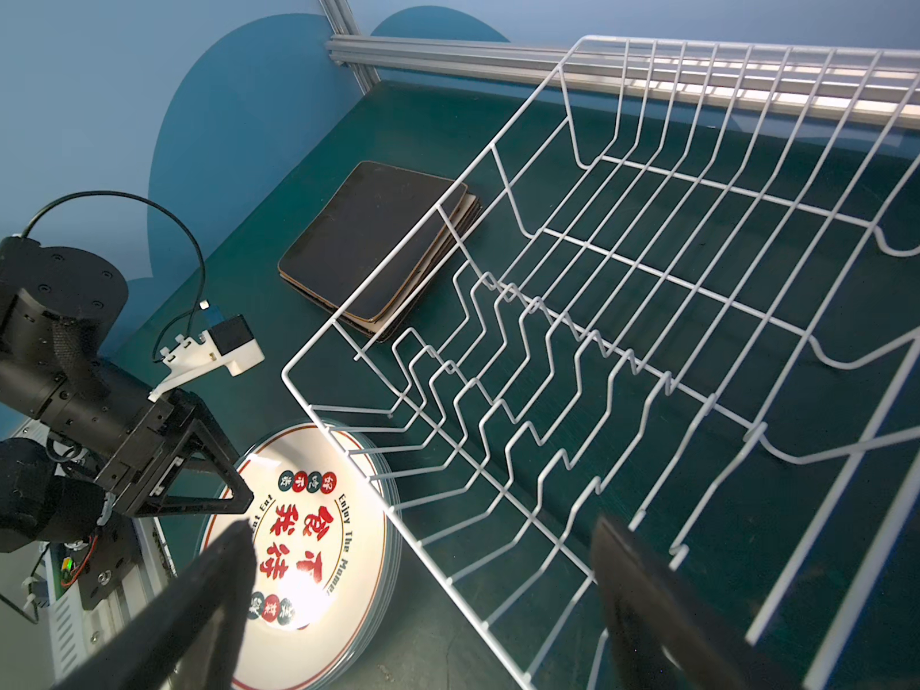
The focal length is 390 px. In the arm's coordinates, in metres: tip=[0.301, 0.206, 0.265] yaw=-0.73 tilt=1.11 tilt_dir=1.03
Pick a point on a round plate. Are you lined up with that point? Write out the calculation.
Round plate: pixel (325, 537)
Spot straight below the gripper: (531, 593)
Gap right in the picture ≈ -0.178 m
Gap up in the picture ≈ 0.041 m
Picture right, in the arm's axes = (cos(yaw), sin(yaw)) = (cos(-0.73), sin(-0.73)) = (0.745, -0.667)
Picture up, in the arm's axes = (-sin(yaw), cos(yaw)) = (0.667, 0.745)
Move = gap right · picture right + gap up · picture up = -0.178 · (0.745, -0.667) + 0.041 · (0.667, 0.745) = (-0.105, 0.149) m
New position = tip + move = (0.301, 0.206) + (-0.105, 0.149) = (0.196, 0.355) m
Length of the move = √((-0.105)² + 0.149²) = 0.182 m
Lined up (within 0.02 m)? 0.182 ≥ 0.02, so no
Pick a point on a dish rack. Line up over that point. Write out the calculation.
Dish rack: pixel (678, 351)
Spot straight below the gripper: (531, 593)
Gap right in the picture ≈ 0.144 m
Gap up in the picture ≈ 0.153 m
Picture right, in the arm's axes = (cos(yaw), sin(yaw)) = (cos(-0.73), sin(-0.73)) = (0.745, -0.667)
Picture up, in the arm's axes = (-sin(yaw), cos(yaw)) = (0.667, 0.745)
Move = gap right · picture right + gap up · picture up = 0.144 · (0.745, -0.667) + 0.153 · (0.667, 0.745) = (0.209, 0.018) m
New position = tip + move = (0.301, 0.206) + (0.209, 0.018) = (0.510, 0.224) m
Length of the move = √(0.209² + 0.018²) = 0.210 m
Lined up already (within 0.02 m)? 0.210 ≥ 0.02, so no
